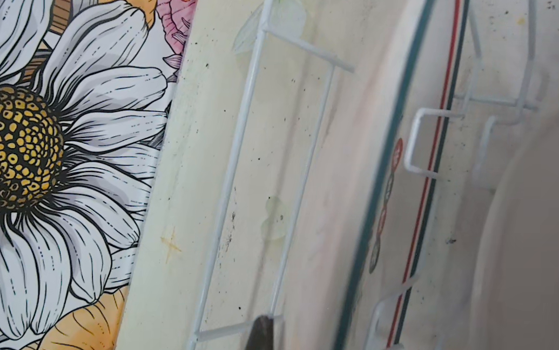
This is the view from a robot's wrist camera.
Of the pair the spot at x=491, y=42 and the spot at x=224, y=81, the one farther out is the spot at x=224, y=81.
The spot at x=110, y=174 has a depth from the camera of 0.395 m.
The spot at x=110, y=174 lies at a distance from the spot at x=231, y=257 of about 0.168 m.
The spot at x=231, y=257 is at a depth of 0.328 m.
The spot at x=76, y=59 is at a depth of 0.336 m.
